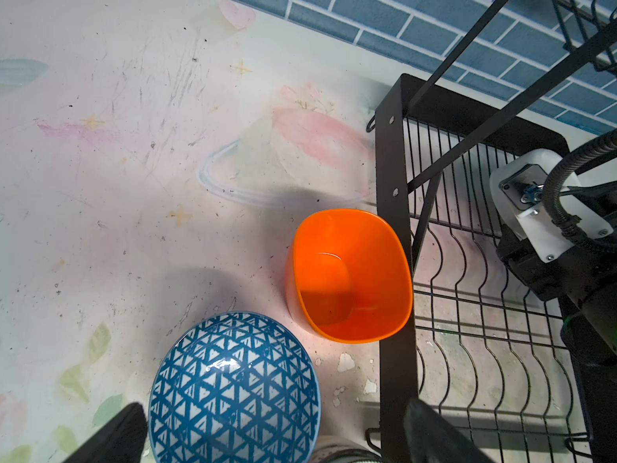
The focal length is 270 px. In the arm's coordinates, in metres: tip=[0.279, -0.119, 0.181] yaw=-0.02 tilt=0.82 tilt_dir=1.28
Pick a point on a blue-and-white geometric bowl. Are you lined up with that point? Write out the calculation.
Blue-and-white geometric bowl: pixel (234, 403)
Going straight down, the gripper lands at: (227, 370)
Error right in the picture ≈ 0.006 m
Error up in the picture ≈ -0.024 m
Picture right, in the arm's axes = (cos(yaw), sin(yaw)) = (cos(-0.02), sin(-0.02)) = (1.000, -0.020)
Picture up, in the arm's axes = (-sin(yaw), cos(yaw)) = (0.020, 1.000)
Move = error right × picture right + error up × picture up = 0.006 × (1.000, -0.020) + (-0.024) × (0.020, 1.000) = (0.006, -0.024) m
Goal = tip + move = (0.279, -0.119) + (0.006, -0.024) = (0.285, -0.143) m
Length of the move = √(0.006² + (-0.024)²) = 0.025 m
Lined up (within 0.02 m)? 0.025 ≥ 0.02, so no
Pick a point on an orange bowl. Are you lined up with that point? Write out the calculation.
Orange bowl: pixel (347, 269)
Going straight down, the gripper lands at: (227, 370)
Error right in the picture ≈ 0.138 m
Error up in the picture ≈ 0.100 m
Picture right, in the arm's axes = (cos(yaw), sin(yaw)) = (cos(-0.02), sin(-0.02)) = (1.000, -0.020)
Picture up, in the arm's axes = (-sin(yaw), cos(yaw)) = (0.020, 1.000)
Move = error right × picture right + error up × picture up = 0.138 × (1.000, -0.020) + 0.100 × (0.020, 1.000) = (0.140, 0.097) m
Goal = tip + move = (0.279, -0.119) + (0.140, 0.097) = (0.419, -0.022) m
Length of the move = √(0.140² + 0.097²) = 0.170 m
Lined up (within 0.02 m)? 0.170 ≥ 0.02, so no
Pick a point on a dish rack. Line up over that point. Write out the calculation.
Dish rack: pixel (479, 356)
Going straight down, the gripper lands at: (227, 370)
Error right in the picture ≈ 0.302 m
Error up in the picture ≈ 0.007 m
Picture right, in the arm's axes = (cos(yaw), sin(yaw)) = (cos(-0.02), sin(-0.02)) = (1.000, -0.020)
Picture up, in the arm's axes = (-sin(yaw), cos(yaw)) = (0.020, 1.000)
Move = error right × picture right + error up × picture up = 0.302 × (1.000, -0.020) + 0.007 × (0.020, 1.000) = (0.302, 0.001) m
Goal = tip + move = (0.279, -0.119) + (0.302, 0.001) = (0.581, -0.118) m
Length of the move = √(0.302² + 0.001²) = 0.302 m
Lined up already (within 0.02 m)? 0.302 ≥ 0.02, so no
